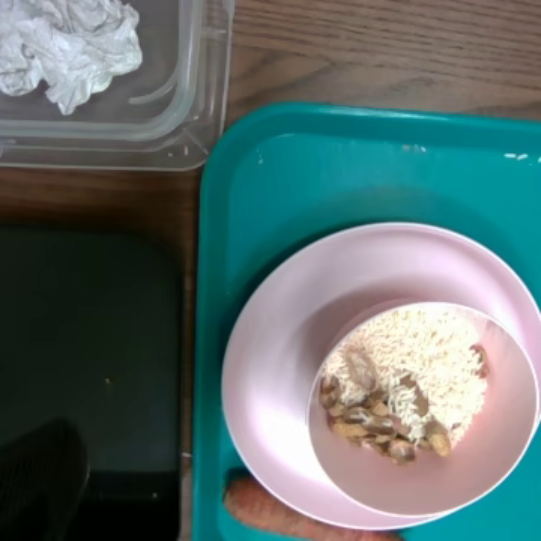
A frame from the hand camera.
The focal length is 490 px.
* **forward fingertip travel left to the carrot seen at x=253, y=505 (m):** 0.124
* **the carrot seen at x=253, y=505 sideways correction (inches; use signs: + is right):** -1.5
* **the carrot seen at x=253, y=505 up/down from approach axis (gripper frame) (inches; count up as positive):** -6.9
